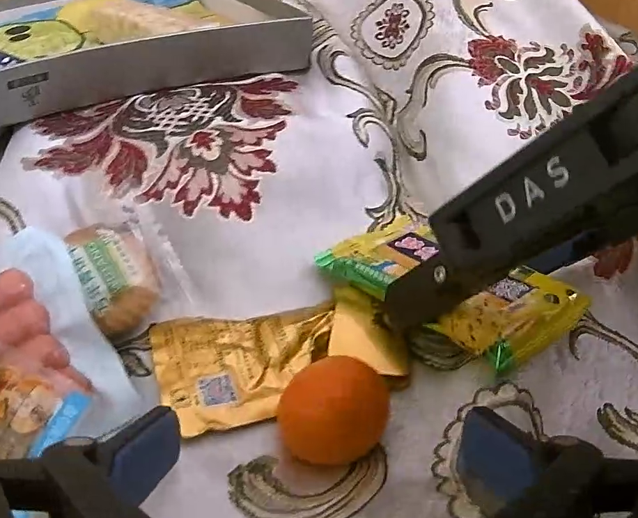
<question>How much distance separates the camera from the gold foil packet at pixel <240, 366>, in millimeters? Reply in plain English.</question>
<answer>In this image, the depth of the gold foil packet at pixel <240, 366> is roughly 187 millimeters.</answer>
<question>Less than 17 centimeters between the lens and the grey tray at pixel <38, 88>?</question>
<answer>No</answer>
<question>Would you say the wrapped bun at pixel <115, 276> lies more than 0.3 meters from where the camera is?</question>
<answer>No</answer>
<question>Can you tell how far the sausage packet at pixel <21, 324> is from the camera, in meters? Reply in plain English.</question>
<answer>Looking through the camera, the sausage packet at pixel <21, 324> is about 0.167 meters away.</answer>
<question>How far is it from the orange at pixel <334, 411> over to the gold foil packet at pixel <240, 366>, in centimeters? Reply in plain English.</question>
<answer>The Euclidean distance from the orange at pixel <334, 411> to the gold foil packet at pixel <240, 366> measures 4.9 centimeters.</answer>
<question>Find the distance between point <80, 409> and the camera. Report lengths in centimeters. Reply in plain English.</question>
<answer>The camera is separated from point <80, 409> by 15.6 centimeters.</answer>
